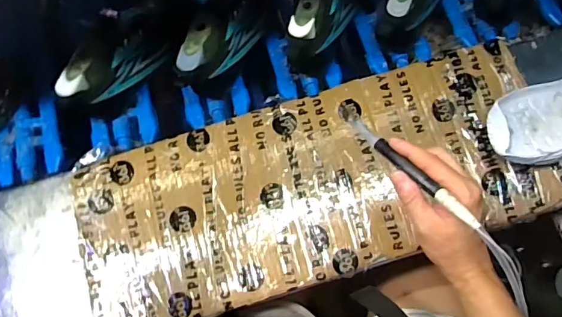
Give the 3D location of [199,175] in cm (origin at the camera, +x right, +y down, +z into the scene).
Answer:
(-10.4, 2.3, 63.0)

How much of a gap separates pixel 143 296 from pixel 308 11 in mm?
415

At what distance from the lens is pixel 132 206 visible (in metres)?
0.628

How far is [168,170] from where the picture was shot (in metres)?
0.636

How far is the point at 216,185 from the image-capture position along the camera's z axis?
0.624 metres

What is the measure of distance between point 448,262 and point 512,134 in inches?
8.86

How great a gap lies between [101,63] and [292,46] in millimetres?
253

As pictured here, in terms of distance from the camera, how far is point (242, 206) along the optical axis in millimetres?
614

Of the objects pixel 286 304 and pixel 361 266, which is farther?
pixel 286 304

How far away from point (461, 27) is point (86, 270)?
622mm

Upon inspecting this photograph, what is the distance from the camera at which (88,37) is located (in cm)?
66.6

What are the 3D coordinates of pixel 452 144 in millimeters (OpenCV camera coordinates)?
(224, -18, 607)

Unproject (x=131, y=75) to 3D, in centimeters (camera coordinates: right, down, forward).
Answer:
(-20.5, -11.4, 68.9)

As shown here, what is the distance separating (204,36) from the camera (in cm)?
63.5

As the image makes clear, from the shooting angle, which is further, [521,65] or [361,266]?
[521,65]

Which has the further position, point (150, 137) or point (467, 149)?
point (150, 137)

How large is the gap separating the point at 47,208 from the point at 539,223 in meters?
0.800

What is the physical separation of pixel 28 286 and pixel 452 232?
51.7 cm

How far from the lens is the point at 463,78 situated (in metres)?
0.631

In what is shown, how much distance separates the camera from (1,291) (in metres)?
0.624

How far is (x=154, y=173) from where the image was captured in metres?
0.637
